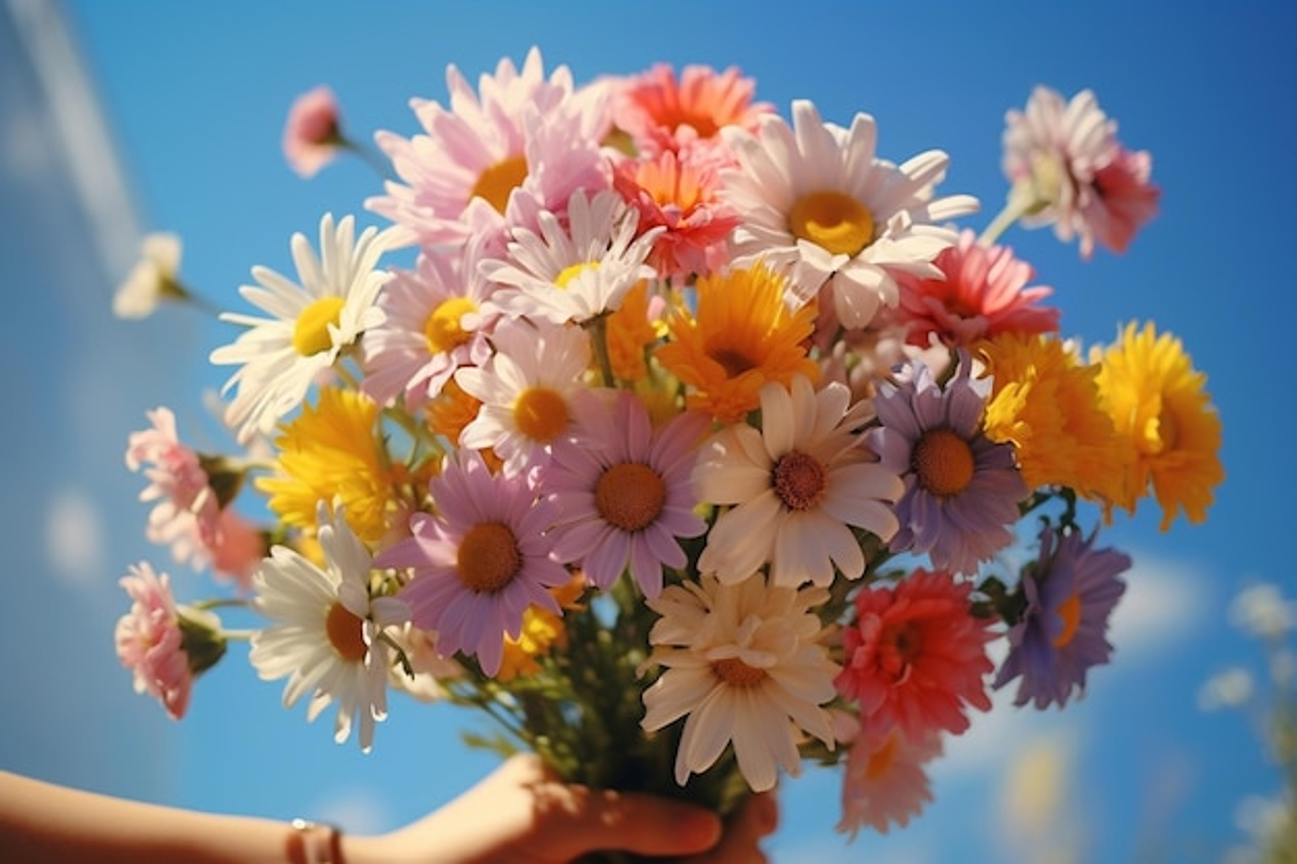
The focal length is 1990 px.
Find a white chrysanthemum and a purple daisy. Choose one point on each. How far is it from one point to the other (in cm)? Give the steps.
White chrysanthemum: at (836, 210), depth ≈ 55.0 cm
Purple daisy: at (477, 560), depth ≈ 52.0 cm
Offset across the image ≈ 13.5 cm
Depth offset = 55.0 - 52.0 = 3.0 cm
Distance = sqrt(offset across the image^2 + depth offset^2) = sqrt(13.5^2 + 3.0^2) = 13.8 cm
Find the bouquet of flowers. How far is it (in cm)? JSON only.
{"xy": [672, 440], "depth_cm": 51.7}
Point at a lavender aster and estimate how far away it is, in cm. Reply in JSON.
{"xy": [947, 469], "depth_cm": 51.4}
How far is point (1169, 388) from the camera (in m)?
0.597
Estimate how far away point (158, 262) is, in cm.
74.0
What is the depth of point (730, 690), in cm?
52.8
